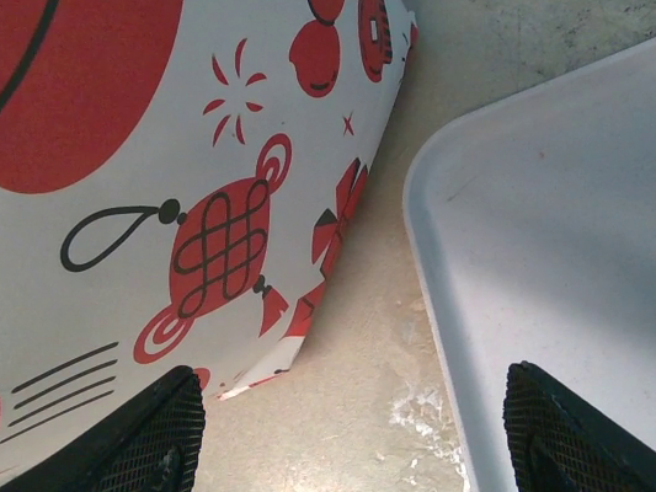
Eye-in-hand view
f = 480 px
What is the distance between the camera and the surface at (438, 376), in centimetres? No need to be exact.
The surface at (438, 376) sits about 19 cm away.
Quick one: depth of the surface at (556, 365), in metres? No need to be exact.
I'd say 0.17 m.
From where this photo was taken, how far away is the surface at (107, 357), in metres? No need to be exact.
I'd estimate 0.10 m.
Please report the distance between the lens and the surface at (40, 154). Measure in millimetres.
Depth: 73 mm.
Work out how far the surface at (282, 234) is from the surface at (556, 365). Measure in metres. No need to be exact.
About 0.11 m, straight-line.
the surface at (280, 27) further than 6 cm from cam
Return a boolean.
True
